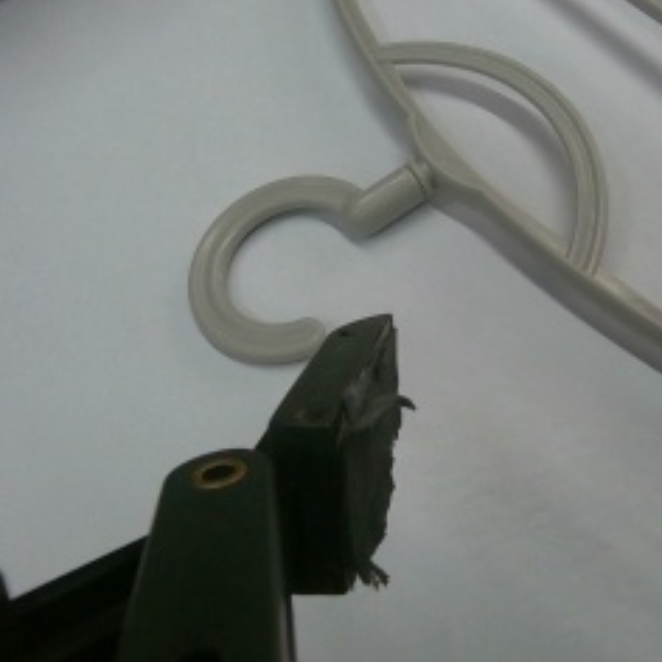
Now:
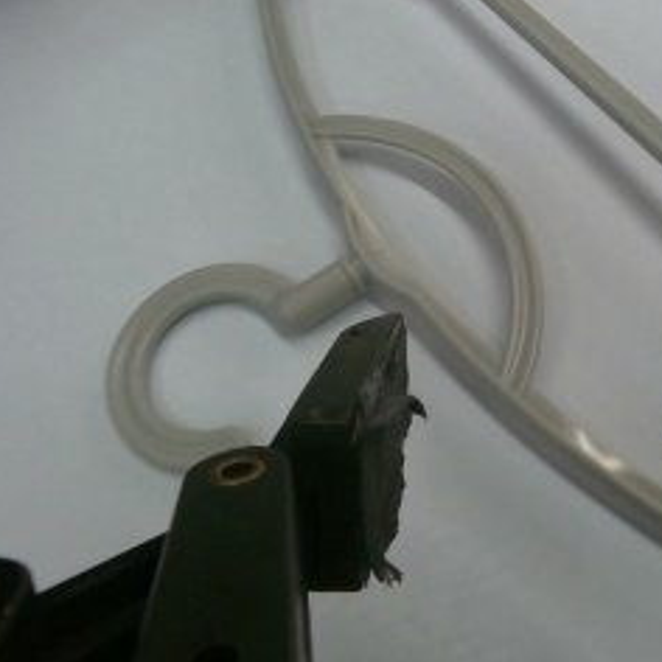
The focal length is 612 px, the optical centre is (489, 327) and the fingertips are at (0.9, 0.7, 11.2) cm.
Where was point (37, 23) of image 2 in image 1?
out of view
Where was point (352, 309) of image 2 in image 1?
[418, 214]
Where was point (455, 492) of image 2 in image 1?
[531, 372]
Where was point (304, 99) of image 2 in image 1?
[365, 30]
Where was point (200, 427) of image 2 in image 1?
[278, 321]
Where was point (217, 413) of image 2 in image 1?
[293, 309]
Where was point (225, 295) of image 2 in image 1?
[297, 205]
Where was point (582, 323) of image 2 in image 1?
[648, 216]
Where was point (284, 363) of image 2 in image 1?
[355, 264]
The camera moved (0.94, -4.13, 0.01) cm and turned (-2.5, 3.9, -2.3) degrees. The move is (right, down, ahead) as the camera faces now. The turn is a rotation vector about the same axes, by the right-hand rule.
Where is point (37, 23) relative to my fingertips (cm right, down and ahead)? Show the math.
In image 1: out of view, so can't triangulate
Depth: about 24.1 cm
Right of the camera: about -18.0 cm
Down from the camera: about -12.1 cm
From the fingertips = (right, down, depth) - fingertips = (-18.0, -12.1, 24.1) - (0.9, 0.7, 11.2) = (-18.9, -12.8, 12.9) cm
Between the fingers? no
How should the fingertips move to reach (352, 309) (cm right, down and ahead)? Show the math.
In image 1: (418, 214)
Lens distortion: small
Corrected for the turn = (418, 214) rotated by (2.5, -3.9, 2.3) degrees = (380, 181)
Shift in y = 181 - 309 = -128 px
Pixels from centre = 181 - 327 = -146 px
Depth = (focal length * move down - pixels from centre * move ahead) / shift = (612 * (-4.13) - (-146) * 0.01) / (-128) = (-2527.56 - (-1.46)) / (-128) = -2526.1 / (-128) = 19.7 cm
Right of the camera = (x - centre x) * depth / focal length = (352 - 489) * 19.7 / 612 = -4.4 cm
Down from the camera = (y - centre y) * depth / focal length = (309 - 327) * 19.7 / 612 = -0.6 cm
From the fingertips = (right, down, depth) - fingertips = (-4.4, -0.6, 19.7) - (0.9, 0.7, 11.2) = (-5.3, -1.3, 8.5) cm
Between the fingers? no
